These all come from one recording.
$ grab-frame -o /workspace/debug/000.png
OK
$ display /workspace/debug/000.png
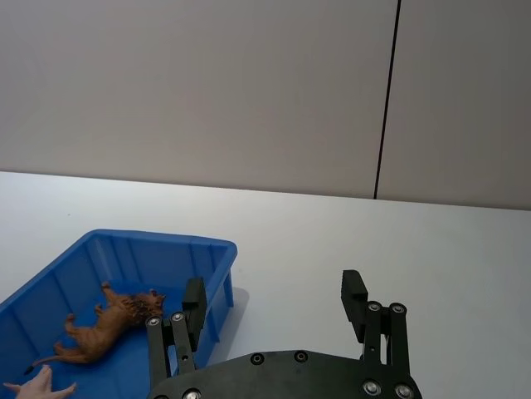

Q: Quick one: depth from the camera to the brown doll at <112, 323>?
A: about 12.3 inches
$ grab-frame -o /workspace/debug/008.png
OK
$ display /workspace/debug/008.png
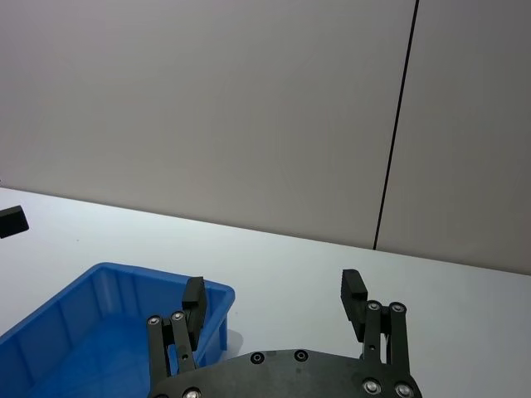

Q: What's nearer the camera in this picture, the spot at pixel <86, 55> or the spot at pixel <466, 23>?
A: the spot at pixel <466, 23>
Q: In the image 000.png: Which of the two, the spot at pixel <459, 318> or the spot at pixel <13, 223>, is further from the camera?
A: the spot at pixel <13, 223>
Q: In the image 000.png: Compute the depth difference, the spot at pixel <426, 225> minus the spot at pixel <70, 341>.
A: about 5.7 inches
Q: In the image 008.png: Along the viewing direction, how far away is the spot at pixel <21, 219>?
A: about 9.2 inches
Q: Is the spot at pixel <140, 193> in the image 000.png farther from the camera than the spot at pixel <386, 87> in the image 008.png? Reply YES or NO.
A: YES
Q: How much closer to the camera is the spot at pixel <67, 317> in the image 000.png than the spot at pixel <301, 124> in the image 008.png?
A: 7.9 inches
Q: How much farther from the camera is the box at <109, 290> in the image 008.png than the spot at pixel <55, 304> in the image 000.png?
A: 2.9 inches
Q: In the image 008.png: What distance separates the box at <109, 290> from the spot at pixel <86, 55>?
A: about 16.8 inches
